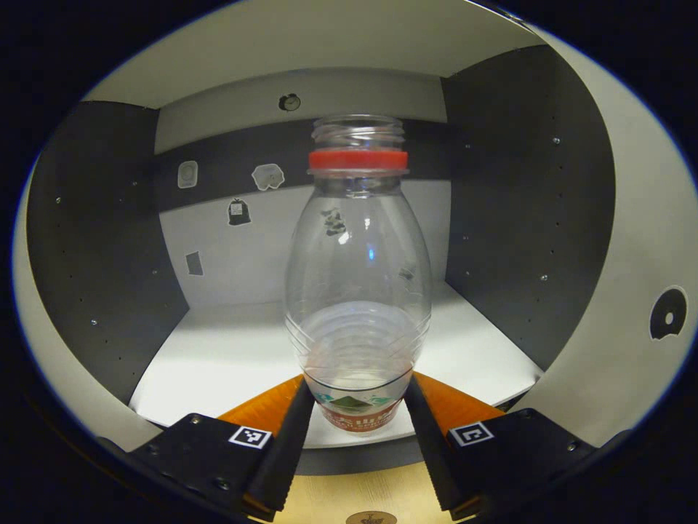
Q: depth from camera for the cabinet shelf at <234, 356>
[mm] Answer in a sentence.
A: The cabinet shelf at <234, 356> is at a depth of 249 millimetres.
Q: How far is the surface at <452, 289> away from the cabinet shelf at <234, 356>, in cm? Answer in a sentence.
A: The direct distance between the surface at <452, 289> and the cabinet shelf at <234, 356> works out to 36.9 centimetres.
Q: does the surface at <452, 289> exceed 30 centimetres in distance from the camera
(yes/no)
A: yes
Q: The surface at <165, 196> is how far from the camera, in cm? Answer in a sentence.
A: The range from the camera to the surface at <165, 196> is 28.2 centimetres.
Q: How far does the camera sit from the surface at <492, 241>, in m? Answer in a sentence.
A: The estimated depth of the surface at <492, 241> from the camera is 0.263 metres.
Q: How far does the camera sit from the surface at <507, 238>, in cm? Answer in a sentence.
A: The surface at <507, 238> appears at a camera distance of 23.3 centimetres.
